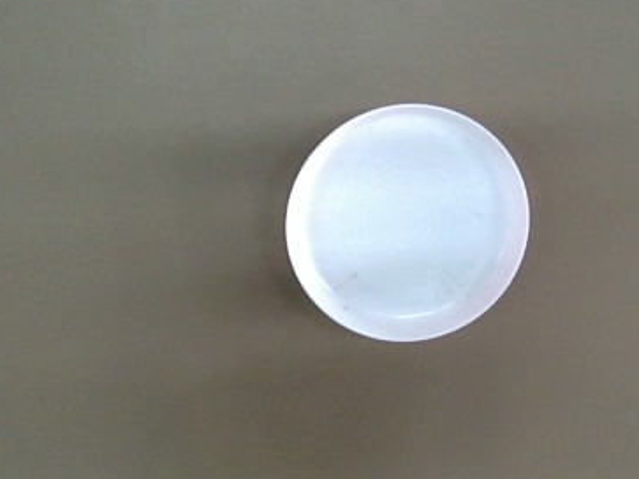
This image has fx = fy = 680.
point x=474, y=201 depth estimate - 21 in
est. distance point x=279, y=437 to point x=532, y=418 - 9 in
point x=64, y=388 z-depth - 22 in
